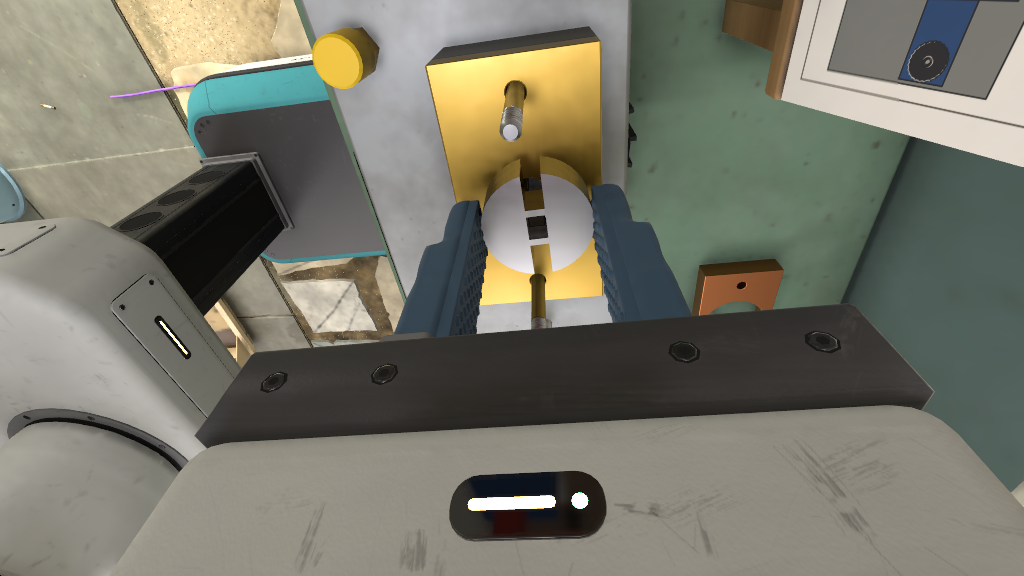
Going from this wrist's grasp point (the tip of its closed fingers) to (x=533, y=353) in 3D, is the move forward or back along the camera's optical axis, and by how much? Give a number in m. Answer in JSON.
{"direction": "back", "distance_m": 0.087}

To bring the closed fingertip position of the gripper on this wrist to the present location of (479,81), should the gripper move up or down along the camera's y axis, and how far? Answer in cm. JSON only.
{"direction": "up", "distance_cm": 4.3}

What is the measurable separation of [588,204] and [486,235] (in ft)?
0.12

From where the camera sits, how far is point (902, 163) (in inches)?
11.66

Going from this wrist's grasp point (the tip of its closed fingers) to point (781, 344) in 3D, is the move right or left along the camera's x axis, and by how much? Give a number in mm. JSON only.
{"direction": "right", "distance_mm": 33}

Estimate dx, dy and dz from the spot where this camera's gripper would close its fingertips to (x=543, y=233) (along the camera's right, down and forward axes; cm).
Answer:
(0.2, 0.7, -0.3)

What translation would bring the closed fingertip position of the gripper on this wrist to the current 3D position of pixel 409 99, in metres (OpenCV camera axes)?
(-0.053, -0.054, 0.023)

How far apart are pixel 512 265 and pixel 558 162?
0.134 feet

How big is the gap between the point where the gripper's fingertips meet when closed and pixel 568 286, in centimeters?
4.7

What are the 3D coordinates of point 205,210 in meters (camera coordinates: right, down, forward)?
(-0.539, -0.136, 0.762)

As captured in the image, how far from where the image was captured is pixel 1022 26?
10.4 cm

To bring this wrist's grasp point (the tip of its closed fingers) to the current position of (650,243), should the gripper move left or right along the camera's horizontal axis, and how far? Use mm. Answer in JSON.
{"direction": "right", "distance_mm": 28}

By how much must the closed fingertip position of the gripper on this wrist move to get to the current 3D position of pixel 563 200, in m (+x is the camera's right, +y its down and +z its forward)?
(0.008, -0.003, -0.015)

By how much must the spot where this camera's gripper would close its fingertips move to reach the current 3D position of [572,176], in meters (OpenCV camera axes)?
(0.011, -0.012, -0.013)

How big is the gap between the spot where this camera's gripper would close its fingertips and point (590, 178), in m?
0.03

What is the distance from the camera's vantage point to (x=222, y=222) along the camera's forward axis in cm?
79.9

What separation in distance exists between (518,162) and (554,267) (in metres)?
0.04

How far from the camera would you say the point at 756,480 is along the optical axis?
0.169 feet

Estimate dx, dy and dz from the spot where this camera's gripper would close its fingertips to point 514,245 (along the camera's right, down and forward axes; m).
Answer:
(-0.008, 0.011, -0.003)

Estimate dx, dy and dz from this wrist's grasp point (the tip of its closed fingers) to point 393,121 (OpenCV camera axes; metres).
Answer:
(-0.061, -0.047, 0.029)
